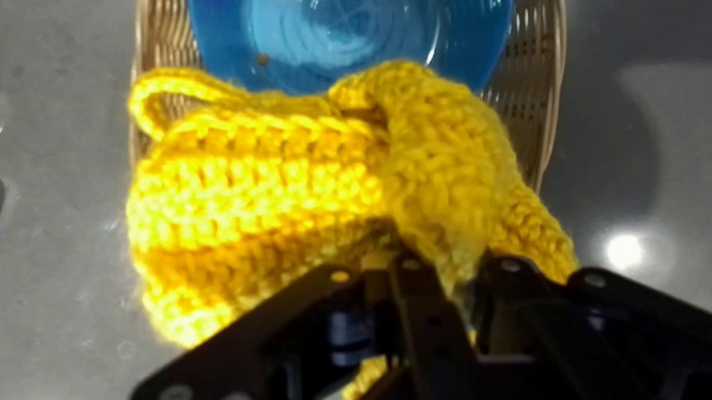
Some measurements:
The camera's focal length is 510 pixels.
Is pixel (222, 224) farther from the camera than the wicker basket located at (541, 102), or is it the other way around?
Answer:
The wicker basket located at (541, 102)
What's the straight distance from the wicker basket located at (541, 102) over to pixel (586, 318)? Roughly is fine.
Answer:
17 centimeters
What's the camera's distance to the blue bowl located at (342, 10)? Roughly is fine.
Answer:
23 centimeters
Can you tell how far pixel (51, 293) is from the camera? Roughly is fine.
Answer:
24 centimeters
